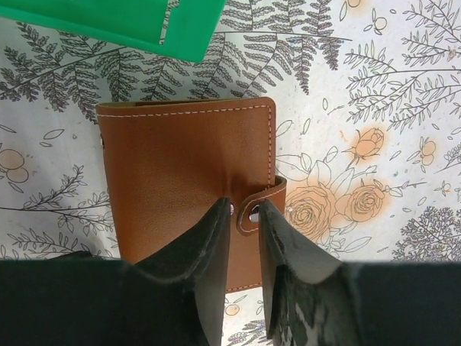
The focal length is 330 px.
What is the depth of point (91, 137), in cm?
15.1
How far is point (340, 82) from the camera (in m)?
0.173
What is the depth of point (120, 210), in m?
0.151
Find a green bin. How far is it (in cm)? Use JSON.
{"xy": [117, 7], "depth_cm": 10.1}
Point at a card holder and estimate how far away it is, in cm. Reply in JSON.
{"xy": [178, 170], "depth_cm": 14.6}
